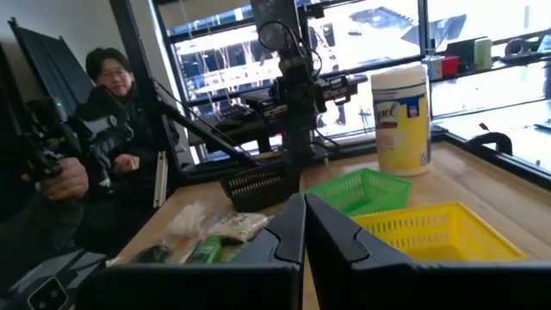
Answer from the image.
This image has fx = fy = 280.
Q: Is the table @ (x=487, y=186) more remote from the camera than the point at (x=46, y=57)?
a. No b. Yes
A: a. No
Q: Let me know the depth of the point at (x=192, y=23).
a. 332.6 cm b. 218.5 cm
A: a. 332.6 cm
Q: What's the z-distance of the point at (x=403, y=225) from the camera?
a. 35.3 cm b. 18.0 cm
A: a. 35.3 cm
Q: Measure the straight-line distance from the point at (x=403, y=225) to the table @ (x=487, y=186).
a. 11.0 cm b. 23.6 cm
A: b. 23.6 cm
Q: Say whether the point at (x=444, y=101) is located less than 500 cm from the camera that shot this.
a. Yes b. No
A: a. Yes
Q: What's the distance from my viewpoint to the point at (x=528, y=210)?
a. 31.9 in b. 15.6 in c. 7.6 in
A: b. 15.6 in
